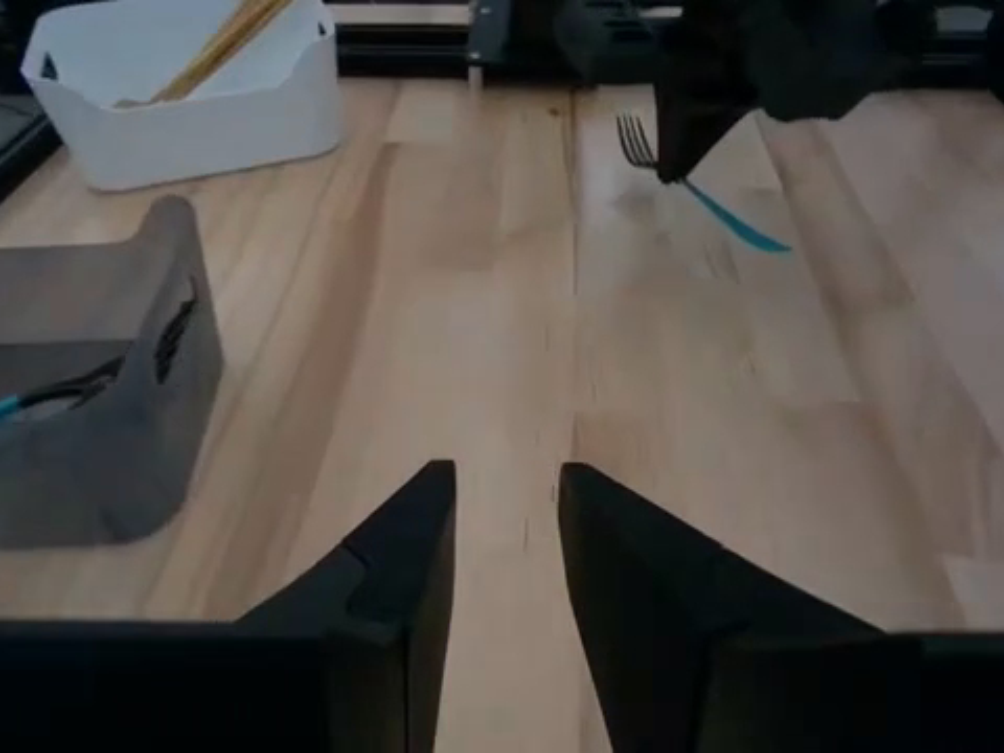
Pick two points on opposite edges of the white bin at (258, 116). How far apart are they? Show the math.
Actual span ~ 18.4 cm
Edges: (43, 104), (335, 69)
Apparent span = sqrt((335 - 43)**2 + (104 - 69)**2) = 294 px
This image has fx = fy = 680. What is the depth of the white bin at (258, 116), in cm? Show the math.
Distance = focal length * actual span / apparent span = 680 * 18.4 / 294 = 42.6 cm
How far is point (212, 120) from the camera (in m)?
0.44
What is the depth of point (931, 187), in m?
0.44
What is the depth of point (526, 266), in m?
0.39
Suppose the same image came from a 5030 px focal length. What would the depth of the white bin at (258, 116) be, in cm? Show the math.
Distance = focal length * actual span / apparent span = 5030 * 18.4 / 294 = 314.8 cm
